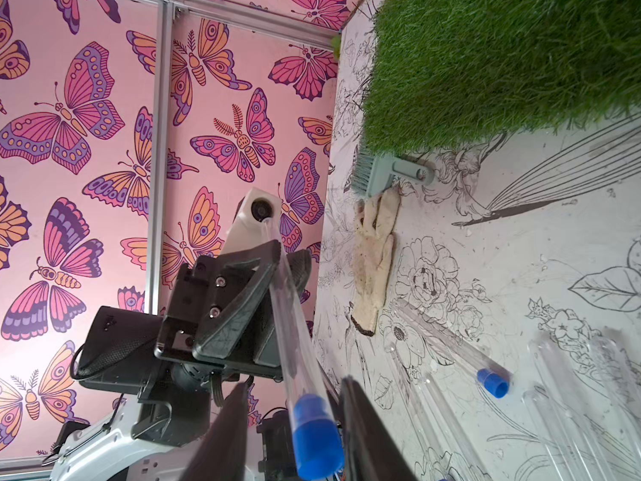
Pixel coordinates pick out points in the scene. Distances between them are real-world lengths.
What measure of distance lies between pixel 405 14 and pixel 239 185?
1.601 feet

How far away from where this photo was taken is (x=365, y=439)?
7.1 cm

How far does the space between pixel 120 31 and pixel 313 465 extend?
2.677 feet

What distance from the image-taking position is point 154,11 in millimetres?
593

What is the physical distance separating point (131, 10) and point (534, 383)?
0.879 m

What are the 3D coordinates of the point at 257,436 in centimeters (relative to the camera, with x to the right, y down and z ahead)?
(-10.3, 29.0, 45.4)

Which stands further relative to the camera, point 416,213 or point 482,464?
point 416,213

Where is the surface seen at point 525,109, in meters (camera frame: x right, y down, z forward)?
(0.151, -0.092, 0.228)

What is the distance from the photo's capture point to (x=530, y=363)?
0.243 m

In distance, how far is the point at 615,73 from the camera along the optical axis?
0.591ft

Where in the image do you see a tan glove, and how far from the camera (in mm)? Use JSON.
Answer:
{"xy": [375, 255], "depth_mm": 442}

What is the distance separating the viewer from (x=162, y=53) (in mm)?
590

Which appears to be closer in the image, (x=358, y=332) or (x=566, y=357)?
(x=566, y=357)

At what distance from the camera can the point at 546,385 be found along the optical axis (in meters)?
0.226

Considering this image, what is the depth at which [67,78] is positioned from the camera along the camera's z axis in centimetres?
56.0

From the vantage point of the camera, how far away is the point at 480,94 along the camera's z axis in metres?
0.257

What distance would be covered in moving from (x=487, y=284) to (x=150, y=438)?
0.346 m
